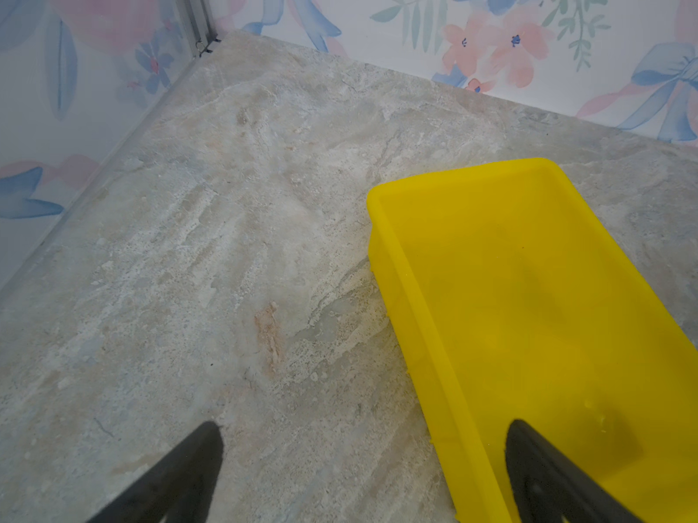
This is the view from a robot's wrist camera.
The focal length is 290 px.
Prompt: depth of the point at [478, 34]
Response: Approximately 40.4 cm.

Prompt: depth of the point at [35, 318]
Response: Approximately 23.9 cm.

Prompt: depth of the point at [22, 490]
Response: Approximately 18.9 cm.

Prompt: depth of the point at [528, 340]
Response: Approximately 25.0 cm.

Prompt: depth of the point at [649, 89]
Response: Approximately 40.5 cm.

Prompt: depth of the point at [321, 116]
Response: Approximately 37.8 cm.

